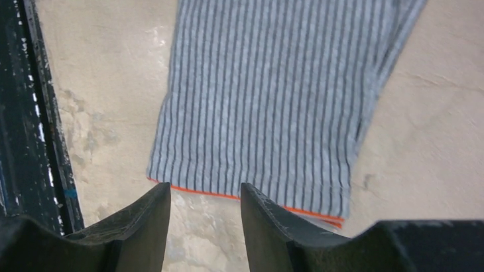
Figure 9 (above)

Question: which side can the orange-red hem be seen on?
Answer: right

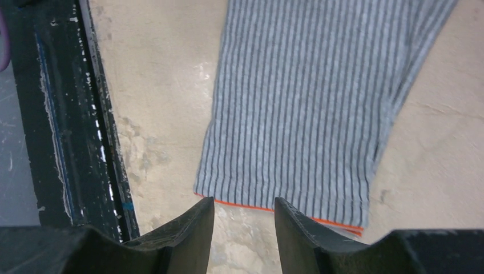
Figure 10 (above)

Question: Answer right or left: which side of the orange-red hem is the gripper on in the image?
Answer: left

